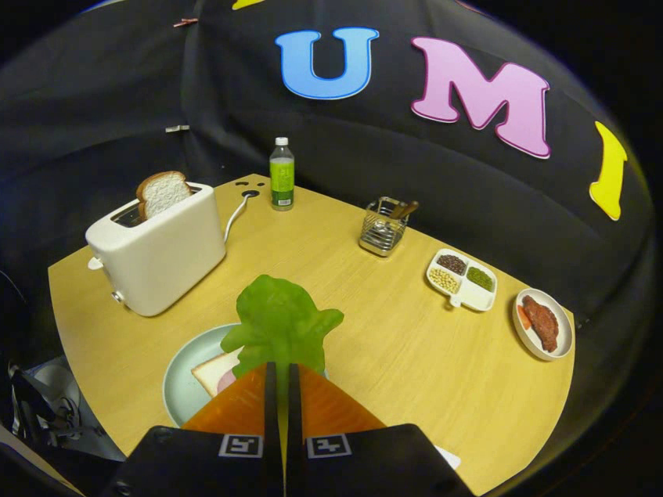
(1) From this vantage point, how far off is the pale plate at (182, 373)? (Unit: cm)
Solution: Estimated at 23.0cm.
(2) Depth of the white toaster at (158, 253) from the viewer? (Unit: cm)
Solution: Estimated at 29.8cm.
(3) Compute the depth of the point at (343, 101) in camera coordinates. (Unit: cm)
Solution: Around 59.5cm.
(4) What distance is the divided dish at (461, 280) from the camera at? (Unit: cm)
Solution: Its depth is about 45.1cm.
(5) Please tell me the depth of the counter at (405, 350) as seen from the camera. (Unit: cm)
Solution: Looks like 33.8cm.
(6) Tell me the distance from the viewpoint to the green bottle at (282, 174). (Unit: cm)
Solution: Approximately 60.3cm.
